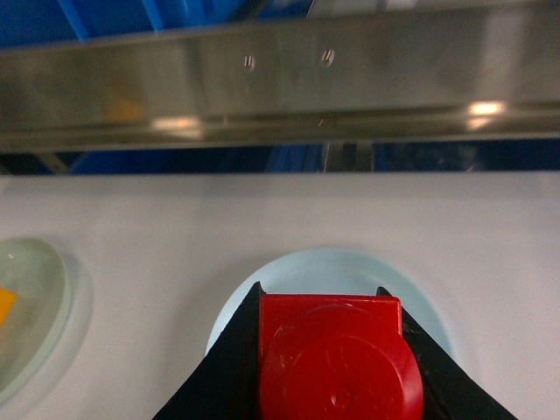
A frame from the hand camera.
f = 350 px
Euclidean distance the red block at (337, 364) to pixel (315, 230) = 28 centimetres
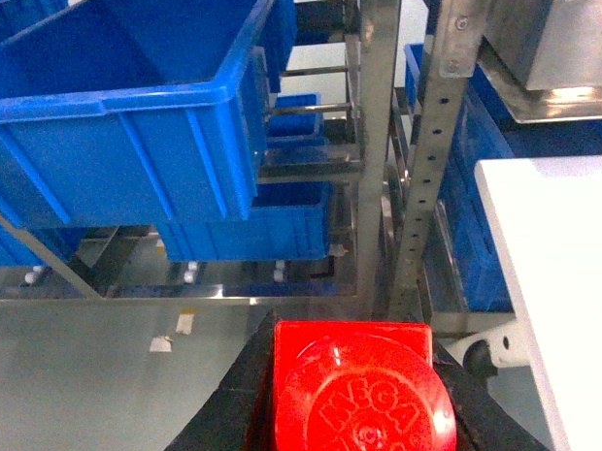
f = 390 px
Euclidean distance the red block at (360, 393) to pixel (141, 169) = 40 centimetres
